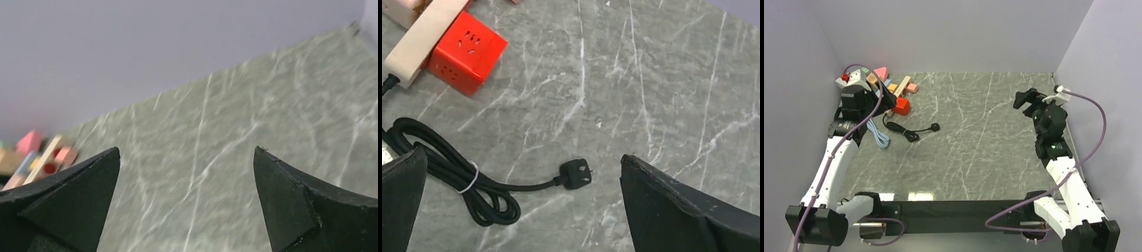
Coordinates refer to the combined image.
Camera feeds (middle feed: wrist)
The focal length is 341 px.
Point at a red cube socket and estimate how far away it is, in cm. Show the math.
Pixel: (466, 53)
Endpoints: (447, 83), (486, 26)
Span in pixels = √((486 − 447)² + (83 − 26)²) = 69 px
Physical span ≈ 7.7 cm
Depth = focal length × physical span ÷ span in pixels = 341 × 7.7 ÷ 69 = 38.1 cm
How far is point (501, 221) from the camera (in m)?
0.378
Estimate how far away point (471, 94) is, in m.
0.390
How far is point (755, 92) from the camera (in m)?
0.648
